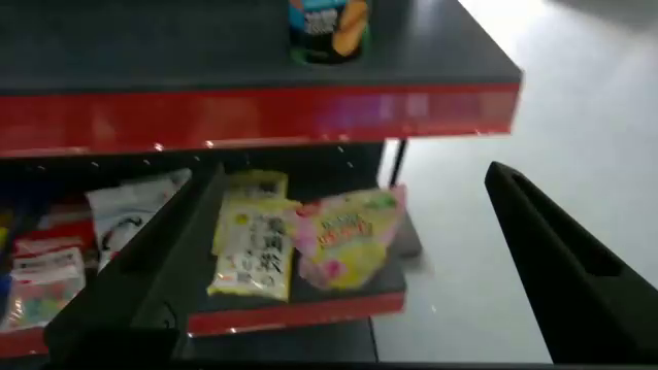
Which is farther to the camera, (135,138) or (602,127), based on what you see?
(602,127)

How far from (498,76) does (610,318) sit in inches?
9.20

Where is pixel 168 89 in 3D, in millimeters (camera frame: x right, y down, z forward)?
(-108, -64, 229)

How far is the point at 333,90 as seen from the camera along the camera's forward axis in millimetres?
243

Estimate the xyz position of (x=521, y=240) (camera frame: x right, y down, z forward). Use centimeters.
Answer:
(5.7, 1.7, 10.2)

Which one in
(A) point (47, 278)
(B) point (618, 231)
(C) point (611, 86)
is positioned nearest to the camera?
(A) point (47, 278)

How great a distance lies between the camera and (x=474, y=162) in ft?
4.97

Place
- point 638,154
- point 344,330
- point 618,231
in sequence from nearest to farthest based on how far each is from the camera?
point 344,330 → point 618,231 → point 638,154

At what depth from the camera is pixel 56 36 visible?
27.4 cm

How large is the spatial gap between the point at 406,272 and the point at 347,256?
2.309ft

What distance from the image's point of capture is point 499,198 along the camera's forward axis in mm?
115

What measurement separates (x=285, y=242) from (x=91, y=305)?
1.850 ft

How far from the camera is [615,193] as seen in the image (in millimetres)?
1494

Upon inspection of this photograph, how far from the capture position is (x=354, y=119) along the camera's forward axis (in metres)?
0.25

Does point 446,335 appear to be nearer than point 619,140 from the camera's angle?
Yes

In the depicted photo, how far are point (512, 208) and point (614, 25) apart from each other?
3154 mm

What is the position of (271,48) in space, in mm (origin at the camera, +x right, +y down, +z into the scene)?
(-45, -108, 270)

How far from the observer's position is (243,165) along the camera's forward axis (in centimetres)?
73.1

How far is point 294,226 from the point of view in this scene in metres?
0.48

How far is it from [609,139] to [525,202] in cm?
208.9

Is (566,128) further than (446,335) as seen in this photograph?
Yes

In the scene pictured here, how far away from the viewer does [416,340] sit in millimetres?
1039

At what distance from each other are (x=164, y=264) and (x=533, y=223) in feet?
0.32
